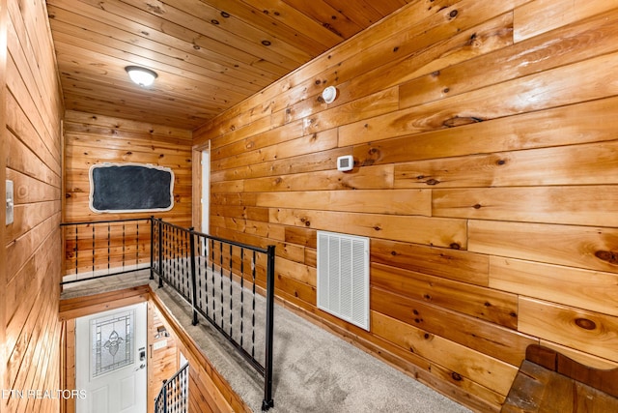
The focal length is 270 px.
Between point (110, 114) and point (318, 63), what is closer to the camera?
point (318, 63)

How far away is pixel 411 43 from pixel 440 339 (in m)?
1.82

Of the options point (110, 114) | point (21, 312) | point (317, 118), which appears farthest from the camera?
point (110, 114)

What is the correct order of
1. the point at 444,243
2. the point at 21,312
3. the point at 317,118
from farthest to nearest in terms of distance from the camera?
the point at 317,118
the point at 444,243
the point at 21,312

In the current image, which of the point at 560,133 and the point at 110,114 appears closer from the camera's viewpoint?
the point at 560,133

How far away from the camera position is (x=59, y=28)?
1.98 metres

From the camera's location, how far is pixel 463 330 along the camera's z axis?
4.91 ft

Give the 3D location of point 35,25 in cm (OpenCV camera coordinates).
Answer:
(-145, -96, 144)

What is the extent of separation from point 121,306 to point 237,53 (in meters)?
3.26

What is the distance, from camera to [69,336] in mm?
4070

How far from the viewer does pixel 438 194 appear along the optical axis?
1599mm

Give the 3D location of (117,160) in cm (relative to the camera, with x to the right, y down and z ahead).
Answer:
(-290, -70, 412)

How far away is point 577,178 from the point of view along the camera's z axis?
1175 millimetres

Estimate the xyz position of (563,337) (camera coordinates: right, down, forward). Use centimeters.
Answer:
(114, 58, 121)

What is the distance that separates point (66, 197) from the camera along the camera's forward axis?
3738 millimetres

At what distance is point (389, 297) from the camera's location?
1.83m

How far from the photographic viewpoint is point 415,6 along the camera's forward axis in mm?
1715

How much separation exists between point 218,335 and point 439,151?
2073mm

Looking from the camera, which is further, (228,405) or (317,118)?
(317,118)

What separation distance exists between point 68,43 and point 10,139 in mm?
1815

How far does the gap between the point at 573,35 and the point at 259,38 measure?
1886mm

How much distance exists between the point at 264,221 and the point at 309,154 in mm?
975

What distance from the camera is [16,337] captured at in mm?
1046
